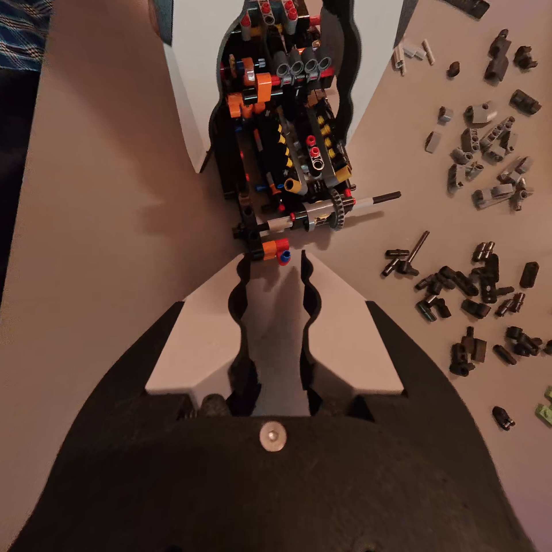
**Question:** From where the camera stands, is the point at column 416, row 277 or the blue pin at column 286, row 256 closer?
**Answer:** the blue pin at column 286, row 256

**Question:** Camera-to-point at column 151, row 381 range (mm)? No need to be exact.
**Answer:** ~64mm

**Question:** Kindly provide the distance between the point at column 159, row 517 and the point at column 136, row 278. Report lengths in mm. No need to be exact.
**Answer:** ~139mm

